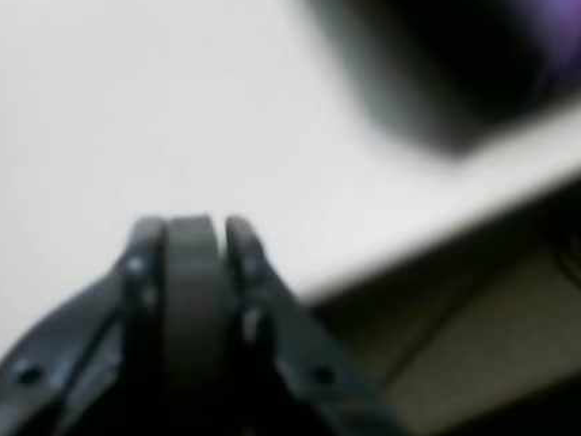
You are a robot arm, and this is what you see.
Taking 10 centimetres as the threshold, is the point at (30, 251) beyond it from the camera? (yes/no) yes
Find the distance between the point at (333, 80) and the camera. about 23.5 centimetres
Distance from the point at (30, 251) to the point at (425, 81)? about 13.2 centimetres
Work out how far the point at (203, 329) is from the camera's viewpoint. about 9.7 centimetres
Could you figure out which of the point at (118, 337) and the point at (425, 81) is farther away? the point at (425, 81)
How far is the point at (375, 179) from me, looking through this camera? about 22.0 centimetres
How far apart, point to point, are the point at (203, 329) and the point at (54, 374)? about 2.2 centimetres
